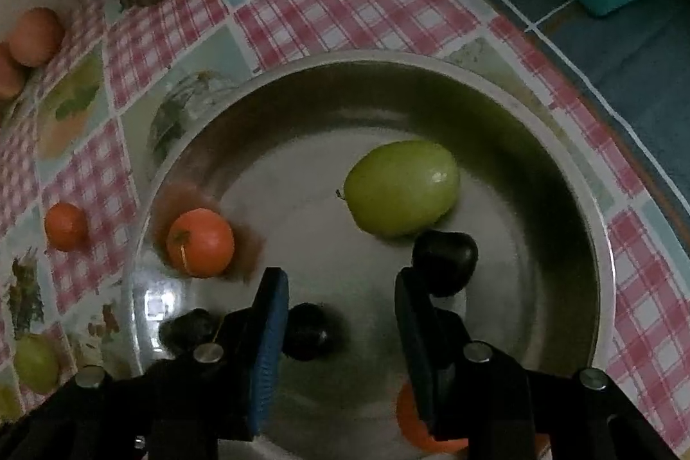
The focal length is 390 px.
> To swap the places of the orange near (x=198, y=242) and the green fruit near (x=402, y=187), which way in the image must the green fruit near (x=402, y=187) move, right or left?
left
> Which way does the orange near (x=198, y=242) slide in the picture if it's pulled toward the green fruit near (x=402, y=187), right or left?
right
